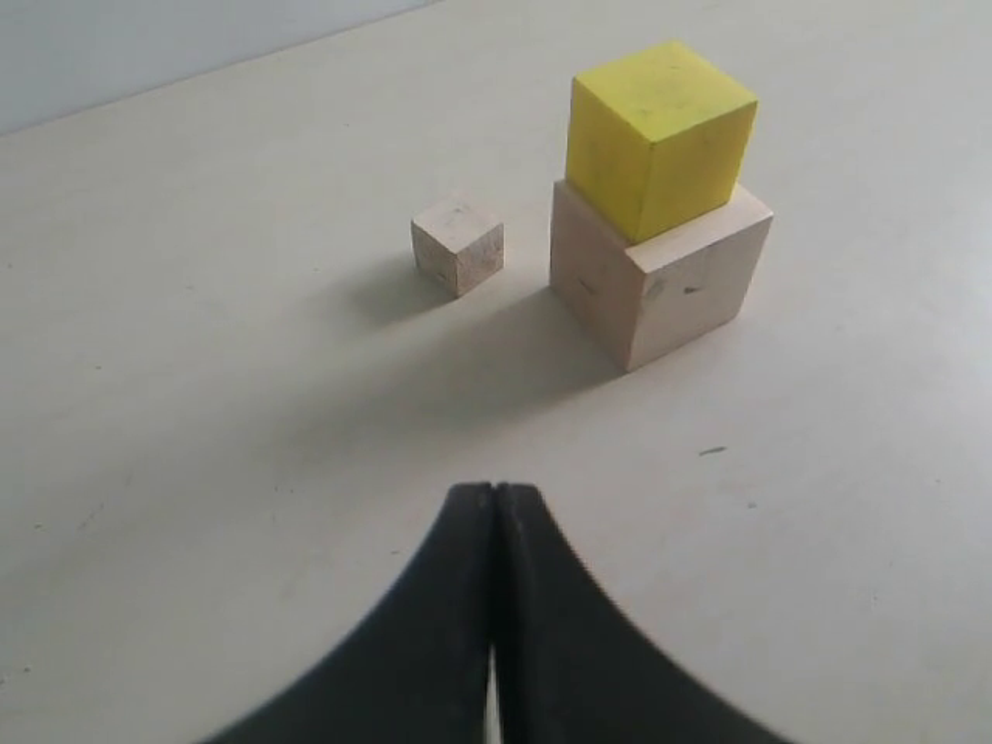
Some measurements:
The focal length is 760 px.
which is wider irl, the small wood cube at pixel column 456, row 239 or the yellow cube at pixel column 659, row 130?
Answer:
The yellow cube
Moving the small wood cube at pixel column 456, row 239 toward the yellow cube at pixel column 659, row 130: is that a move to the left or to the right in this view?
Answer:
Right
